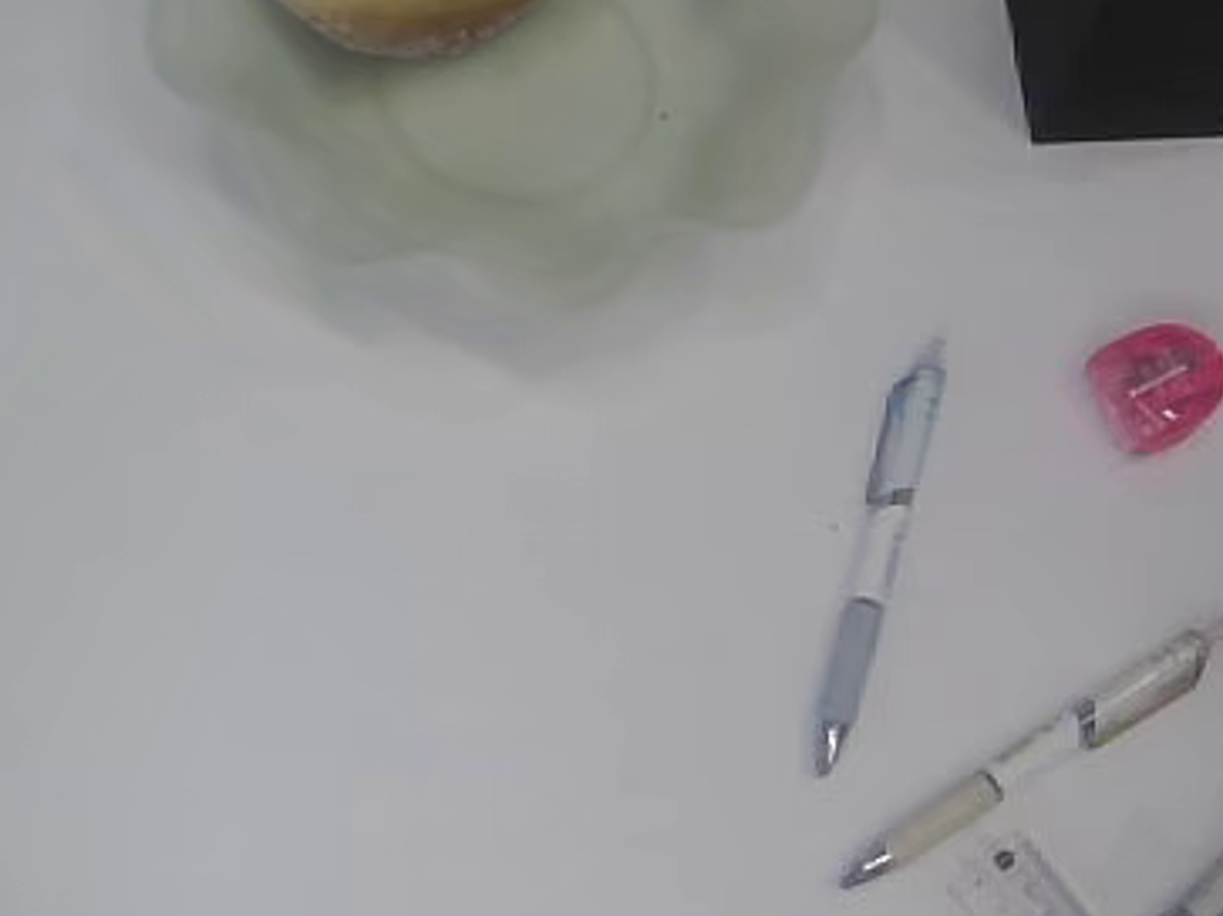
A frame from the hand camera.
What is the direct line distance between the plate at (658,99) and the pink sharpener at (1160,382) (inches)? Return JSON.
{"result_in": 7.4}
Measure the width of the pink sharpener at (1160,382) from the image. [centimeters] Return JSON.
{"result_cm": 3.9}
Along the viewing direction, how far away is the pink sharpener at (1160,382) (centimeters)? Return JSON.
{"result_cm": 52.5}
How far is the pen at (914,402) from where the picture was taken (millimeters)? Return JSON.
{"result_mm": 523}
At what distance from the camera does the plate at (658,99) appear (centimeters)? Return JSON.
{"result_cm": 55.0}
